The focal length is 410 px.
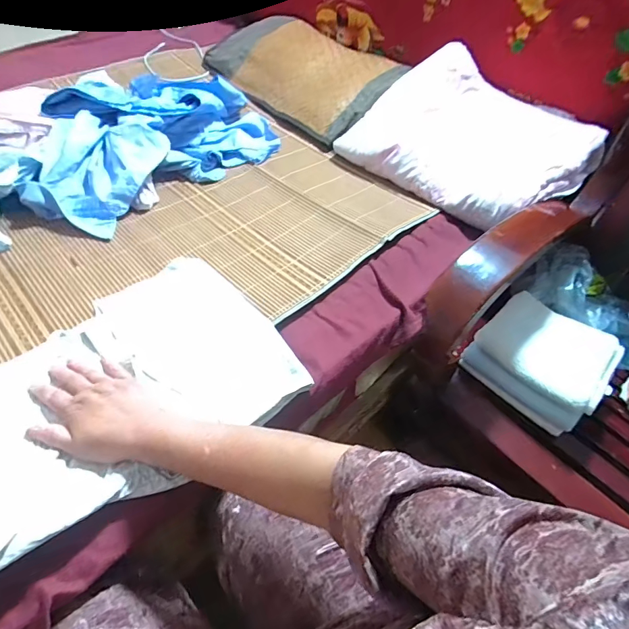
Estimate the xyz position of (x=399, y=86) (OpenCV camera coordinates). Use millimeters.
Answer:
(193, -514, 916)

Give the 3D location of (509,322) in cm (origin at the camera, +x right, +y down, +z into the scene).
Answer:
(29.1, 1.2, 60.5)

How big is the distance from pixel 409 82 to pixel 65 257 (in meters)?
0.79

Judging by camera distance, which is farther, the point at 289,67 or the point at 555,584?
the point at 289,67

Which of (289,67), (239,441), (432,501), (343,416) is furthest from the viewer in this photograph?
(289,67)

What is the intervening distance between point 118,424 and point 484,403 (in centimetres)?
55.1

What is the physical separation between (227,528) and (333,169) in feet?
2.40

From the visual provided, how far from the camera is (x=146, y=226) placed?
0.73m

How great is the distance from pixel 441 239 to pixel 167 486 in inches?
23.21

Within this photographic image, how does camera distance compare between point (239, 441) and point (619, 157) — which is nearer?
point (239, 441)

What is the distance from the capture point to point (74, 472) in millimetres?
424

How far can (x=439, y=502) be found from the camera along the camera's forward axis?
0.27 metres

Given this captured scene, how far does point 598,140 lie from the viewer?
0.83 meters

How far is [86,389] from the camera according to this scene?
0.47 m

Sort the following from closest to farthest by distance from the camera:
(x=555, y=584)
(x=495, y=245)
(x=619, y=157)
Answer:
(x=555, y=584) < (x=495, y=245) < (x=619, y=157)

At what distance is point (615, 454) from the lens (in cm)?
62.7

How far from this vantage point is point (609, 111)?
79.4cm

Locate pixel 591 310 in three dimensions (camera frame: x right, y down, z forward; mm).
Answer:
(571, -8, 836)

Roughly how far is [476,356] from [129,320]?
0.55 metres

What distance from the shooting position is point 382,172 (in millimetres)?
854

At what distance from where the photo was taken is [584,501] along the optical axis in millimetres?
593

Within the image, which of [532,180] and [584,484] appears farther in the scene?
[532,180]

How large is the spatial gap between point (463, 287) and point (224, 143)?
2.060ft
